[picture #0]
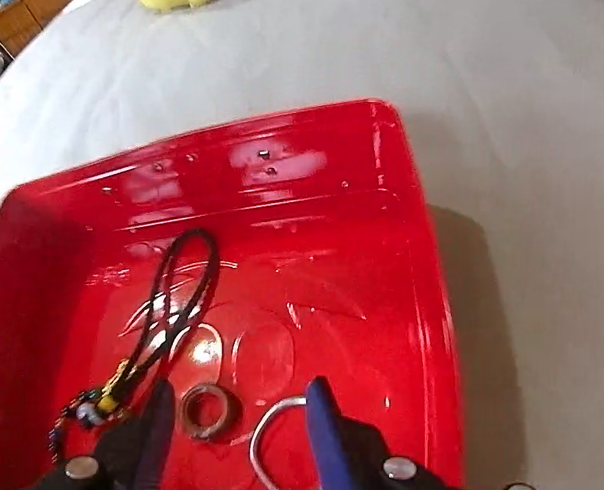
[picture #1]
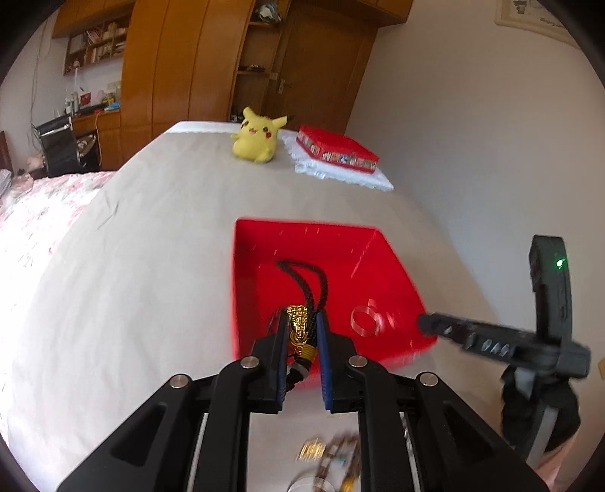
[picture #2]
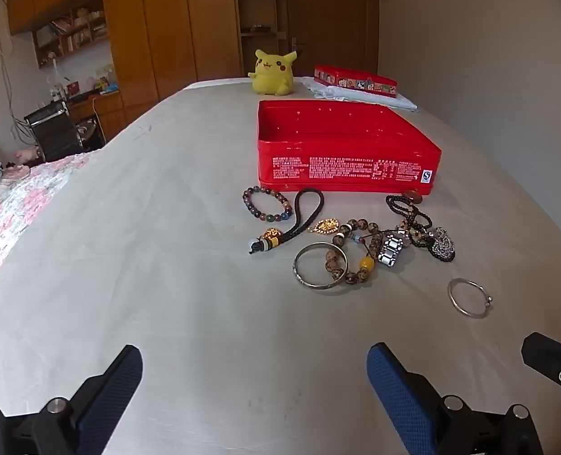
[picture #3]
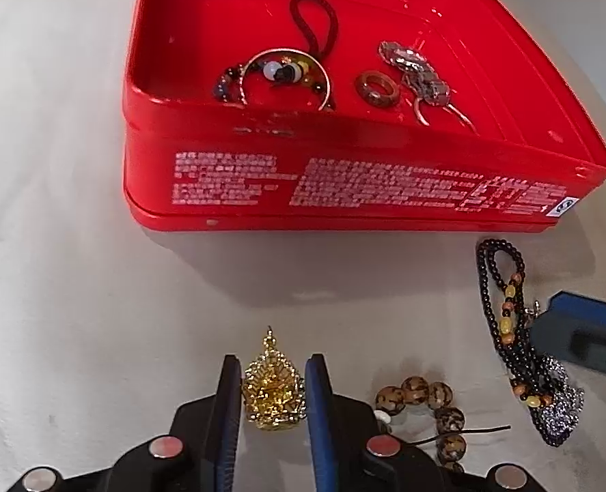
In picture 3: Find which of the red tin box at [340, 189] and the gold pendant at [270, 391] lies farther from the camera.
the red tin box
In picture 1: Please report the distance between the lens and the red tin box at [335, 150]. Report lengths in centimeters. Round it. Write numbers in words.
sixty-seven centimetres
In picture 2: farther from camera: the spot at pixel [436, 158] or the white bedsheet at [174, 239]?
the spot at pixel [436, 158]
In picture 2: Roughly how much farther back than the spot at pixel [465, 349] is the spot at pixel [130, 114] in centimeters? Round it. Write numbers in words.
one hundred ninety-four centimetres
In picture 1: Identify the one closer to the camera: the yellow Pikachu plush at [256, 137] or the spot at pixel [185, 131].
the yellow Pikachu plush at [256, 137]
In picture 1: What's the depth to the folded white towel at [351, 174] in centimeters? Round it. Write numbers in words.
sixty-nine centimetres
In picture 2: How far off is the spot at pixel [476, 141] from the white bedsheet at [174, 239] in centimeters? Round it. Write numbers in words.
one hundred fifty-nine centimetres
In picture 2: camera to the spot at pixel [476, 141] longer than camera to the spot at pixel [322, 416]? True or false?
true
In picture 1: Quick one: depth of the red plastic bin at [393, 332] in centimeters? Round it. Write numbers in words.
thirty-two centimetres
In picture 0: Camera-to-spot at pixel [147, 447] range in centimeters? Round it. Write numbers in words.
eight centimetres
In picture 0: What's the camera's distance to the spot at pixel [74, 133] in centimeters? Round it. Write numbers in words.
thirty-seven centimetres
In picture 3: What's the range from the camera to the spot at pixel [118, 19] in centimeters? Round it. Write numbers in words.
twenty-one centimetres
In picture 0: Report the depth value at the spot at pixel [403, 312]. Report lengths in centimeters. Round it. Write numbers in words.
twenty centimetres
